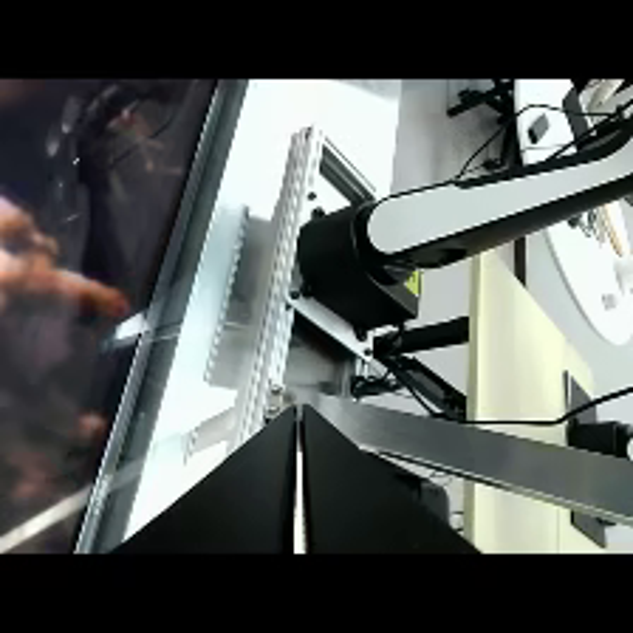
i need the depth for the point at x=55, y=159 20.5 in
How far does the point at x=97, y=267 lie from the point of view of this shot? 21.1 in
I'm trying to figure out if the point at x=131, y=142 or the point at x=470, y=114 is closer to the camera. Which? the point at x=131, y=142
Please give distance of the point at x=108, y=385 from the point at x=55, y=159. 7.0 in
What distance separates the point at x=108, y=385 from the camera? 20.6 in
